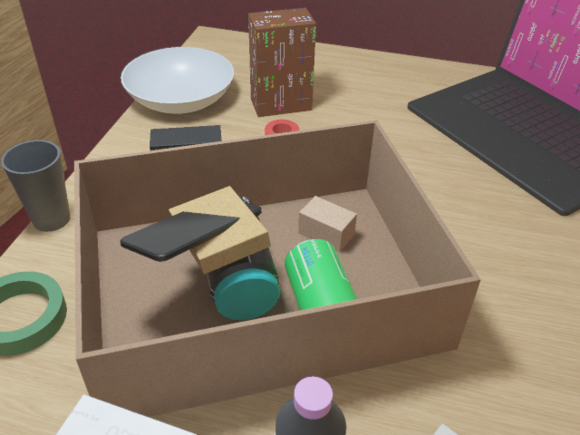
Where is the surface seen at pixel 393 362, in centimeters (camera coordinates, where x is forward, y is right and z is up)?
(69.3, 11.7, -16.3)

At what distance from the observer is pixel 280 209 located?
88.0 cm

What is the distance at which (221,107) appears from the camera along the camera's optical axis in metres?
1.081

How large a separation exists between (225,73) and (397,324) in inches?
24.83

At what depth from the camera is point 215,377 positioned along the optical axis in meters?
0.624

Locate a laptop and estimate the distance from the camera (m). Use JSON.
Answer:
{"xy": [523, 106], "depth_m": 1.075}

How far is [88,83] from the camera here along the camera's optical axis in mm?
2758

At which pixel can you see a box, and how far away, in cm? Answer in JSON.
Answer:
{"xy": [282, 61], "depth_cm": 99.8}

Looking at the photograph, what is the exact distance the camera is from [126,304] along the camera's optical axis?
0.747 metres

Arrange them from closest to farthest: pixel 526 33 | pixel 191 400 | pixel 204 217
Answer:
pixel 191 400 < pixel 204 217 < pixel 526 33

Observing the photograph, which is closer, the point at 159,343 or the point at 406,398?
the point at 159,343

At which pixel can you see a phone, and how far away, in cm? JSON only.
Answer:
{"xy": [179, 234], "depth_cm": 66.4}

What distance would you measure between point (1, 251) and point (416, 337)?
5.545 feet

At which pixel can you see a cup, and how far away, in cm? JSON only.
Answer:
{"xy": [40, 184], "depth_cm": 78.0}

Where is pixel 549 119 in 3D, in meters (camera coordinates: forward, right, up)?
(1.049, 0.442, 0.167)

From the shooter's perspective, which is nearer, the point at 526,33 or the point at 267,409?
the point at 267,409

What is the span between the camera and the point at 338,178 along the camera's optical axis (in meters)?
0.890

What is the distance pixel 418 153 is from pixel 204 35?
1.822ft

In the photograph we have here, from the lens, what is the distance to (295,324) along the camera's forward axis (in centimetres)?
60.0

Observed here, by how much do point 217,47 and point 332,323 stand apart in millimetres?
796

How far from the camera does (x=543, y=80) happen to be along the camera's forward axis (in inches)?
43.20
